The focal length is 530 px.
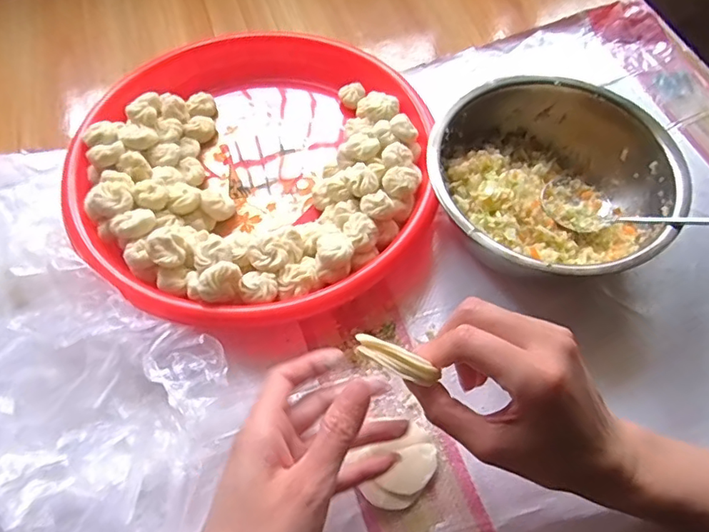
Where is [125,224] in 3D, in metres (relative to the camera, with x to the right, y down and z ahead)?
(-0.164, -0.030, 0.396)

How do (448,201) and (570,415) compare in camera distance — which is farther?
(448,201)

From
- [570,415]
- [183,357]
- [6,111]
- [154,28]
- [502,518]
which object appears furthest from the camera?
[154,28]

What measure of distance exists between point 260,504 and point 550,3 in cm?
60.8

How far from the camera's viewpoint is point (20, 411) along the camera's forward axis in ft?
1.23

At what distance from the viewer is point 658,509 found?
0.911 ft

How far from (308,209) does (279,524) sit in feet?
0.88

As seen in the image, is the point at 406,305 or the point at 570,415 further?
the point at 406,305

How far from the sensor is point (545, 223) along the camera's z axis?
0.38m

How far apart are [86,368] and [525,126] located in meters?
0.40

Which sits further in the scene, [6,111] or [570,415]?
[6,111]

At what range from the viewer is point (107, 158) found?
433mm

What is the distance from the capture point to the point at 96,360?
382mm

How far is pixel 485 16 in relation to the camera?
59.2 cm

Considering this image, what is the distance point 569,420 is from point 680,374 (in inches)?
6.70

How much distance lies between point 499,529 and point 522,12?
537 millimetres

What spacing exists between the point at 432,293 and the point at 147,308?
0.21m

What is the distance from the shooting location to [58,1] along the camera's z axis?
0.61m

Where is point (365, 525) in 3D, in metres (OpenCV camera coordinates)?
(0.008, 0.163, 0.333)

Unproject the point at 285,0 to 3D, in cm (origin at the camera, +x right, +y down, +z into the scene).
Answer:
(-7.7, -30.4, 61.1)

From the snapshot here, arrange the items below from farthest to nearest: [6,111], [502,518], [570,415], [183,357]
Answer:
[6,111] → [183,357] → [502,518] → [570,415]

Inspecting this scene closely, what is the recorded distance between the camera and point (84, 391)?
0.37 m

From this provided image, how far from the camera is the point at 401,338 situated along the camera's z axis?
39.3cm
